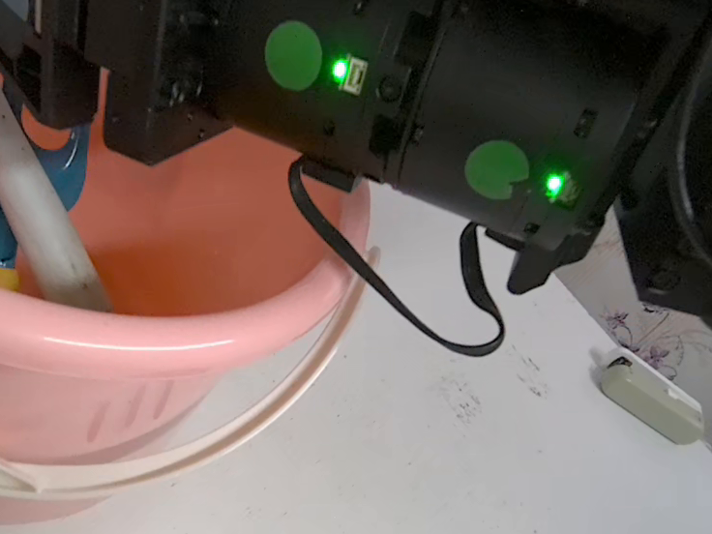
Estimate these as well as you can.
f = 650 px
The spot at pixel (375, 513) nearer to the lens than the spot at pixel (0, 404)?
No
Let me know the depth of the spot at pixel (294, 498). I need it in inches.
Approximately 14.5 in
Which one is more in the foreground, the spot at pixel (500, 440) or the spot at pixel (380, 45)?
The spot at pixel (380, 45)
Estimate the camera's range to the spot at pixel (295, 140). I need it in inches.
Approximately 7.1 in
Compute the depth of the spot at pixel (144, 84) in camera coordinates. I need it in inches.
Approximately 6.6 in
